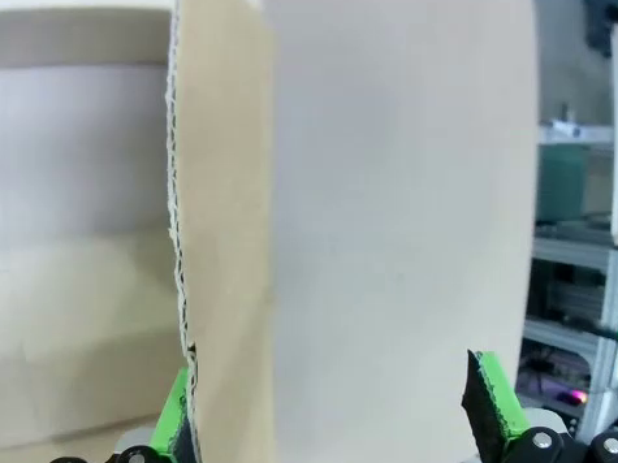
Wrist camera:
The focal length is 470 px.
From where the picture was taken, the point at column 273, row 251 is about 36 centimetres away.
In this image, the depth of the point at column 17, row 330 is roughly 26 centimetres.
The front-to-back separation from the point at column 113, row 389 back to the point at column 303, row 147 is 6 centimetres.
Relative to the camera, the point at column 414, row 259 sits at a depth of 43 centimetres.
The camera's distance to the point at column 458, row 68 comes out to 44 centimetres.
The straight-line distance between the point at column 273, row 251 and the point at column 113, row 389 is 15 centimetres.
